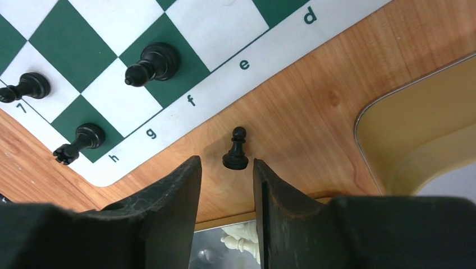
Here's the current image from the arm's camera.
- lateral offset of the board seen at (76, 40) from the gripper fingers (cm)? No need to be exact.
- Left 8 centimeters.
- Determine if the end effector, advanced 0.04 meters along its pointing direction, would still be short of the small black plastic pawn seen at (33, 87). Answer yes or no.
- No.
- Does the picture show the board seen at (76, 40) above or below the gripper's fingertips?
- Above.
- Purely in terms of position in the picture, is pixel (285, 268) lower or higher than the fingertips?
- Lower.
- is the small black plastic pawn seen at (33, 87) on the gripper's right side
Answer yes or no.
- No.
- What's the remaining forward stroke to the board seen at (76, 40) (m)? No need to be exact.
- 0.04 meters.
